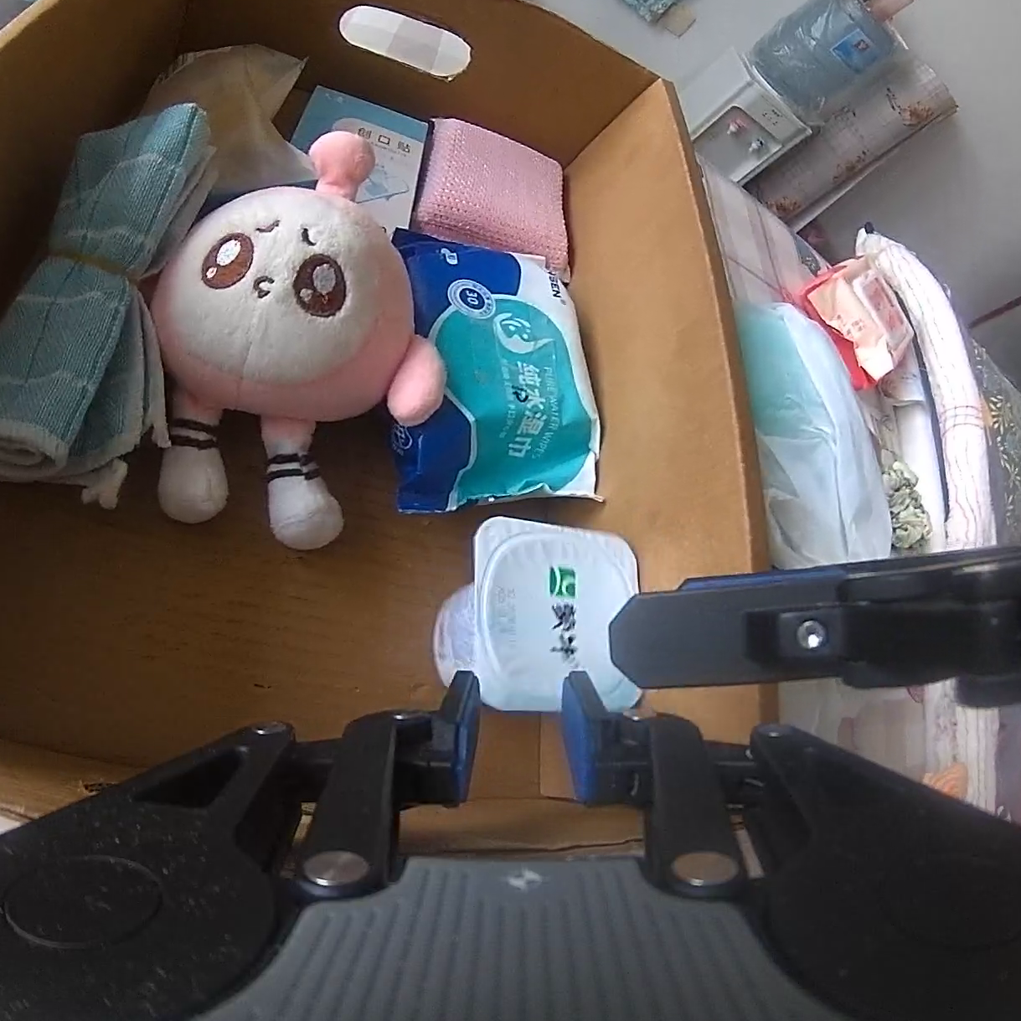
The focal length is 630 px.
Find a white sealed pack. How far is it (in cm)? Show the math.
Pixel: (559, 594)
Edges: (534, 713), (546, 524)
Size in pixels = √((546 - 534)² + (713 - 524)²) = 189 px
Physical size ≈ 6.2 cm
Depth = focal length · physical size / size in pixels = 630 · 6.2 / 189 = 20.7 cm
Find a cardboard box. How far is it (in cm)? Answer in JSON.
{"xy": [718, 322], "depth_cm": 21.3}
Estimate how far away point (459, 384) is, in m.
0.22
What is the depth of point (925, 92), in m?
1.13
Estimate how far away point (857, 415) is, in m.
0.28
